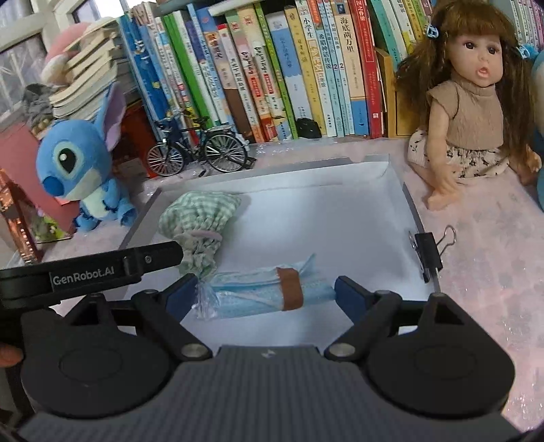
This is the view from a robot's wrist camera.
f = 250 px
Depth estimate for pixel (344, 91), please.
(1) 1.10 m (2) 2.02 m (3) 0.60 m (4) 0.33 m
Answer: (4)
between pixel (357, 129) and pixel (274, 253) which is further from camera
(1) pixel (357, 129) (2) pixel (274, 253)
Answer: (1)
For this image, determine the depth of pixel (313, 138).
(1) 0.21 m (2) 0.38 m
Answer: (2)
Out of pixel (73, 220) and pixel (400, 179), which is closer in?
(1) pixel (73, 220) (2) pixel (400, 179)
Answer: (2)
